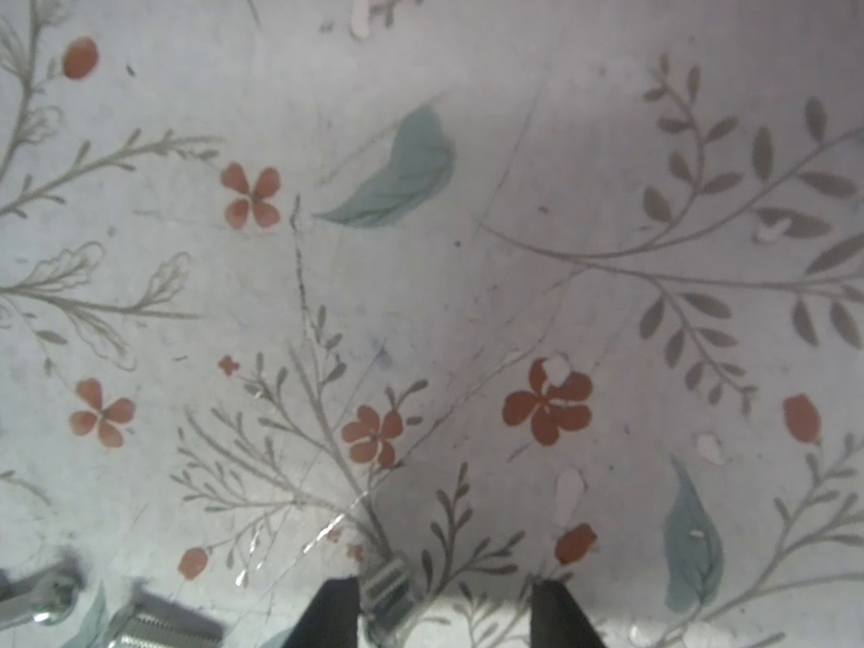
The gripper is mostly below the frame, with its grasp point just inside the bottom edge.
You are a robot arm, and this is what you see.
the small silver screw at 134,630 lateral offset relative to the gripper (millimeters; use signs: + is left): 69
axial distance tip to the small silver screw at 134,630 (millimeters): 6
